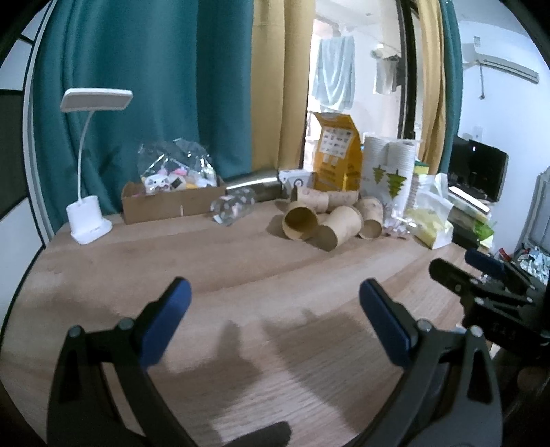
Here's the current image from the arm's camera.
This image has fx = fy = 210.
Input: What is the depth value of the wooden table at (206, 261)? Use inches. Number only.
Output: 13.1
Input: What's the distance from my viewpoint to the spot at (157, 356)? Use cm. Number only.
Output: 6.6
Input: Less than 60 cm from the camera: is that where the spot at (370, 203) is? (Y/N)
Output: Y.
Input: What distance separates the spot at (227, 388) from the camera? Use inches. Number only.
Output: 6.0
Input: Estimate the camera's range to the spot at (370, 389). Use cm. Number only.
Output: 14.9
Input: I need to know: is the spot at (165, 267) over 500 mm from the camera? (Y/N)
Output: N.
